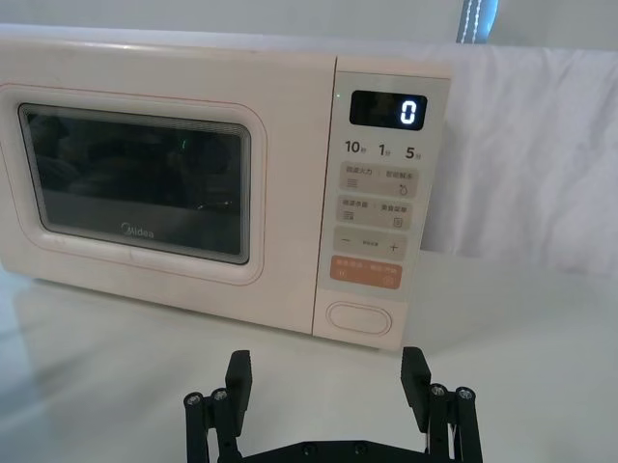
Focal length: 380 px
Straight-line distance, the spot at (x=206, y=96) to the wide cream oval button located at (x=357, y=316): 22.2 centimeters.
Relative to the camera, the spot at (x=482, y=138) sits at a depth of 60.0 centimeters.
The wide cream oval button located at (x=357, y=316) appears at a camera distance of 33.6 centimeters.
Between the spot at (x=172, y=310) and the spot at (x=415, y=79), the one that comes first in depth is the spot at (x=415, y=79).
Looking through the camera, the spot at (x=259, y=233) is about 33.0 centimeters away.
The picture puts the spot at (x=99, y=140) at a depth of 33.3 centimeters.
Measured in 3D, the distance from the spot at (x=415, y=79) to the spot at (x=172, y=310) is 31.4 centimeters.
